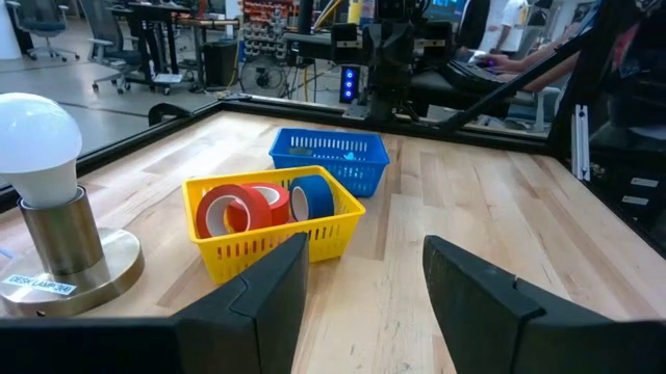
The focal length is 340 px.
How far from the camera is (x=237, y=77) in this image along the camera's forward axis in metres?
3.279

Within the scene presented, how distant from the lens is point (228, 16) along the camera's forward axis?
10.185 ft

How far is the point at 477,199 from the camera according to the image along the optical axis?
1.560 feet

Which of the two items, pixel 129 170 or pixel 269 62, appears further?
pixel 269 62

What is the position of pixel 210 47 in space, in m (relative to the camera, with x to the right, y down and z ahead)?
(-1.156, -1.327, 3.096)

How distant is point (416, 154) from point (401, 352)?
42.9 cm

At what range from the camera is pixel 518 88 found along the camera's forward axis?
64.2 cm

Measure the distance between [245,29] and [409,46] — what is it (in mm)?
3125

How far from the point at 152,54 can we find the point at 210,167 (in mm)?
3354

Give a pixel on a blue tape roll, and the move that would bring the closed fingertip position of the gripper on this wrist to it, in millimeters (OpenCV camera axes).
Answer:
(310, 195), offset (-35, -14, 225)

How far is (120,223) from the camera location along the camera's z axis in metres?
0.348

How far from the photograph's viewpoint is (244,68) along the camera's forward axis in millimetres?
3205

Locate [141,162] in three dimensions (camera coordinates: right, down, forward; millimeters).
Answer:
(-278, -40, 478)

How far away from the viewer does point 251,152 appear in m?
0.549

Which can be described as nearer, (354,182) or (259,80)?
(354,182)

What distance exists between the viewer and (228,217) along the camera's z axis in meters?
0.302

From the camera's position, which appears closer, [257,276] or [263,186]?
[257,276]

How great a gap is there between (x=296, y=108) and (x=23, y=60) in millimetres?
4422
